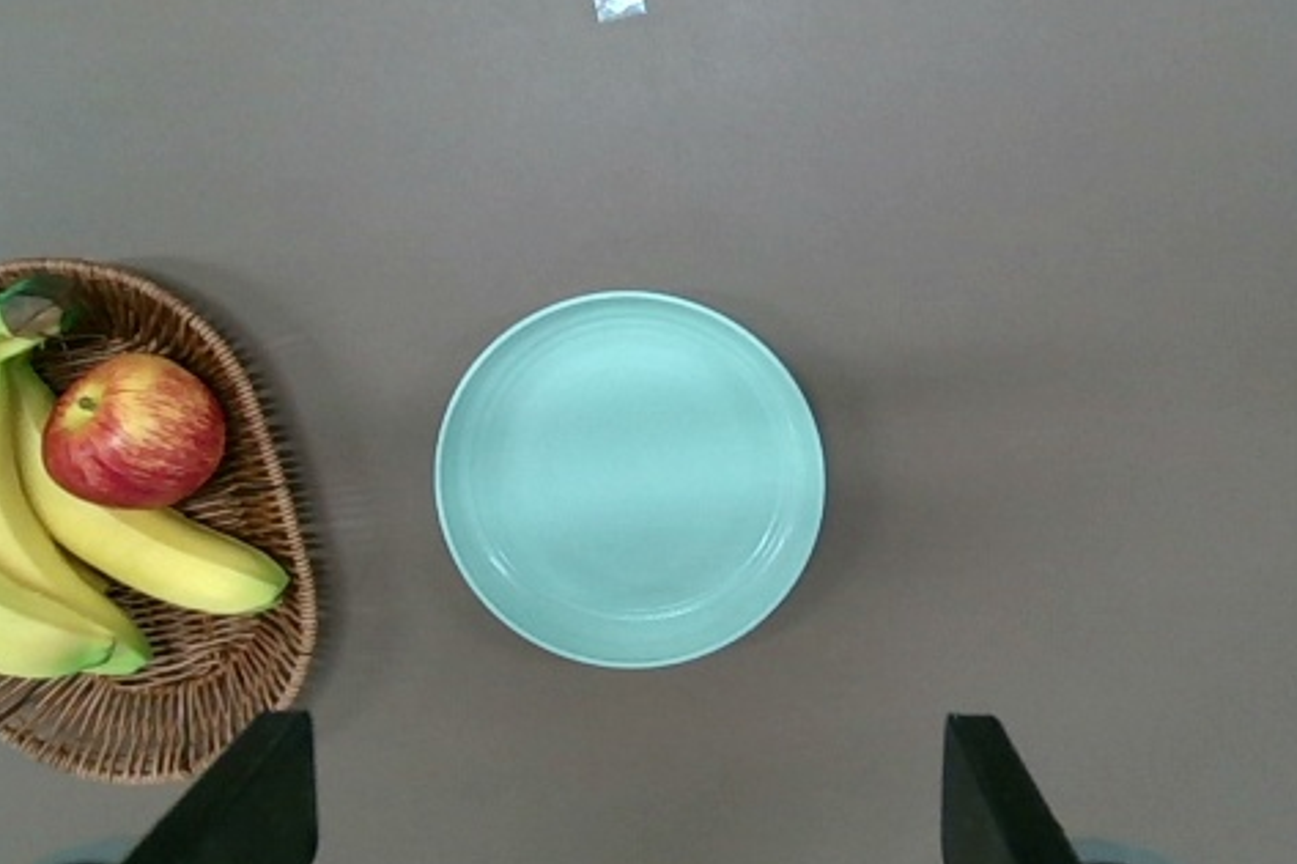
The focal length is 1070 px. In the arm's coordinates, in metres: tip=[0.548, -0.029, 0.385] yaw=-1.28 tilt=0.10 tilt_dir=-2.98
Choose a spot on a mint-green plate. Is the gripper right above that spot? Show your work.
Mint-green plate: at (626, 453)
Spot straight below the gripper: (688, 321)
Offset right in the image ≈ -0.034 m
Offset up in the image ≈ -0.071 m
Image right, in the arm's axes = (cos(yaw), sin(yaw)) = (cos(-1.28), sin(-1.28)) = (0.287, -0.958)
Image up, in the arm's axes = (-sin(yaw), cos(yaw)) = (0.958, 0.287)
Move = offset right · image right + offset up · image up = -0.034 · (0.287, -0.958) + (-0.071) · (0.958, 0.287) = (-0.078, 0.012) m
New position = tip + move = (0.548, -0.029) + (-0.078, 0.012) = (0.470, -0.017) m
Distance to move = √((-0.078)² + 0.012²) = 0.079 m
Lined up (within 0.02 m)? 0.079 ≥ 0.02, so no
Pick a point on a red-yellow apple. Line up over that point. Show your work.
Red-yellow apple: at (138, 426)
Spot straight below the gripper: (688, 321)
Offset right in the image ≈ -0.254 m
Offset up in the image ≈ -0.036 m
Image right, in the arm's axes = (cos(yaw), sin(yaw)) = (cos(-1.28), sin(-1.28)) = (0.287, -0.958)
Image up, in the arm's axes = (-sin(yaw), cos(yaw)) = (0.958, 0.287)
Move = offset right · image right + offset up · image up = -0.254 · (0.287, -0.958) + (-0.036) · (0.958, 0.287) = (-0.107, 0.233) m
New position = tip + move = (0.548, -0.029) + (-0.107, 0.233) = (0.441, 0.204) m
Distance to move = √((-0.107)² + 0.233²) = 0.256 m
Lined up before moving (within 0.02 m)? 0.256 ≥ 0.02, so no
